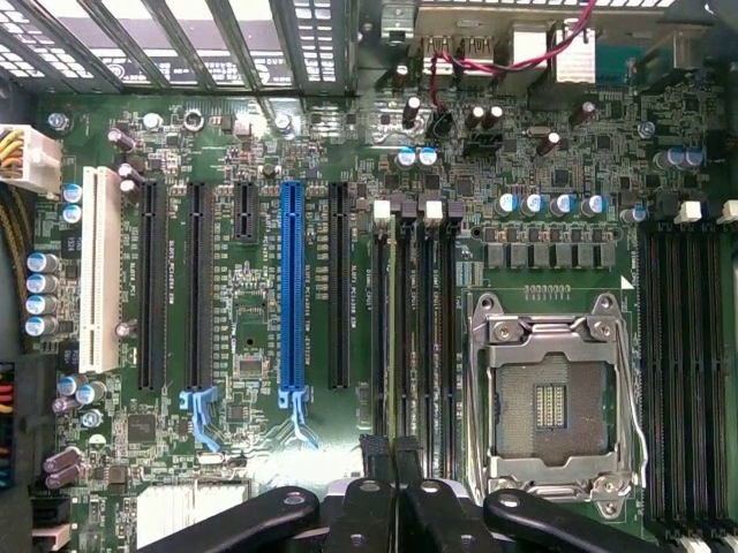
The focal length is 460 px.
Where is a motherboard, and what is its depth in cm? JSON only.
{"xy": [321, 273], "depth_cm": 20.4}
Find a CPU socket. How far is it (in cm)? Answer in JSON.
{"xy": [551, 421], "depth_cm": 20.4}
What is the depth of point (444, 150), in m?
0.209
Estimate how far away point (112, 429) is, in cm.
19.8
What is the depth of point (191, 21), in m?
0.154
